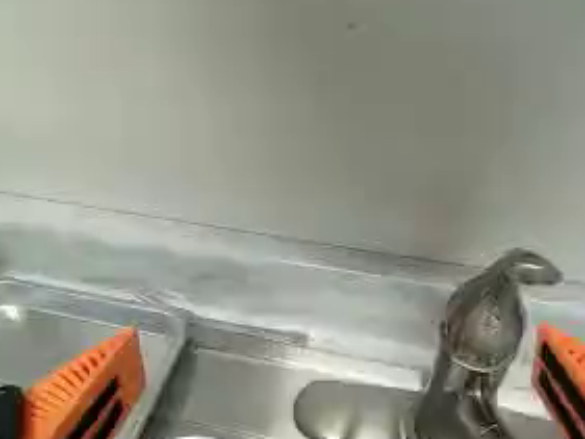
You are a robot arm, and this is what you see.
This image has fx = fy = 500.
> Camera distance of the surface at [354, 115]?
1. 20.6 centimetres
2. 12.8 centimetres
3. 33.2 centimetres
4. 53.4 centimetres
3.
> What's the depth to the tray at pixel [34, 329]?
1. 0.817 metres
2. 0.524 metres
2.
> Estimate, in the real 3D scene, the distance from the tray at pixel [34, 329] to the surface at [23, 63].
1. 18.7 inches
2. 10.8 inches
2.
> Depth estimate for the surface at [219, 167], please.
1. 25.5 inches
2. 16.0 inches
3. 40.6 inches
2.
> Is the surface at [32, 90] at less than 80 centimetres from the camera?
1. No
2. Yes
2.
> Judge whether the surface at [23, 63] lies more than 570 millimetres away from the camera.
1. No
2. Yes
1.
